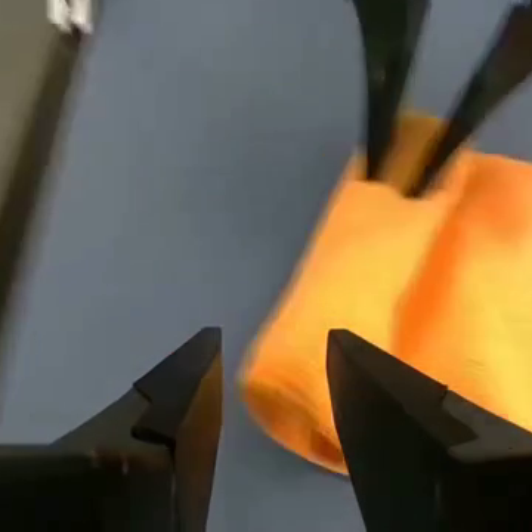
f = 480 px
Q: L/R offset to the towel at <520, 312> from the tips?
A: 11.4 cm right.
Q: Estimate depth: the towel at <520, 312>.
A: About 20.0 cm.
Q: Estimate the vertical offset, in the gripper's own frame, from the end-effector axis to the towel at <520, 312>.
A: 3.2 cm down.
